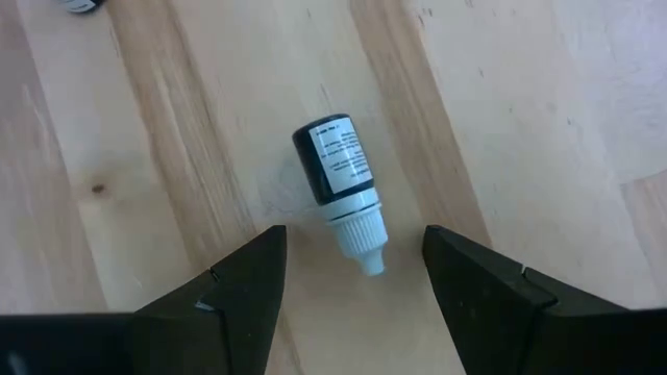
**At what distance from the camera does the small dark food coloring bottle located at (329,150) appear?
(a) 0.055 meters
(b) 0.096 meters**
(b) 0.096 meters

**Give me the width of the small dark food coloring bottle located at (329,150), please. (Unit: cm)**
1.6 centimeters

